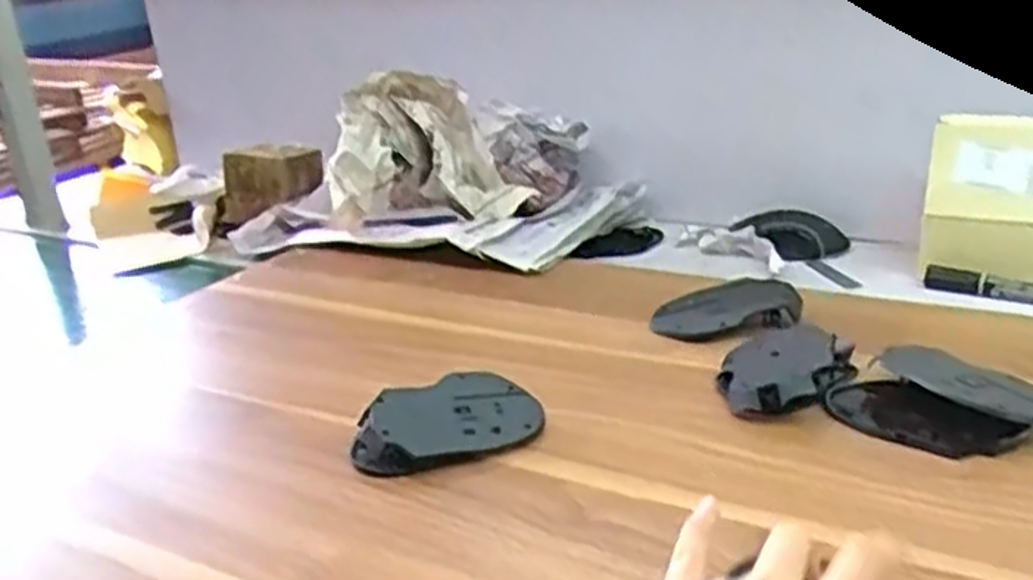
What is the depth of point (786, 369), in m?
0.664
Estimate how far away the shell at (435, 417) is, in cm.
63.0
